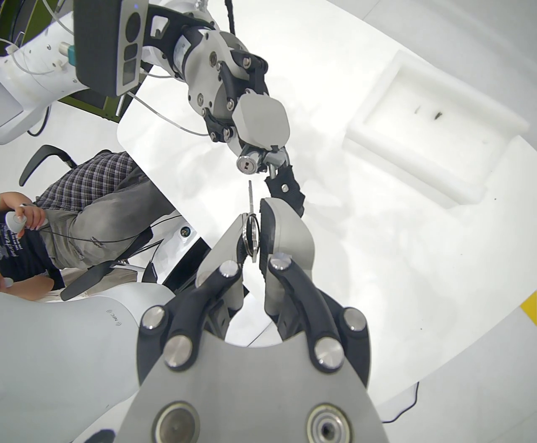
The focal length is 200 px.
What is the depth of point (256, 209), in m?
0.477
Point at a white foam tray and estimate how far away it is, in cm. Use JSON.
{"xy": [398, 165], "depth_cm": 37.5}
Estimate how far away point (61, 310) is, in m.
0.304
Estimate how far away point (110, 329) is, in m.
0.340
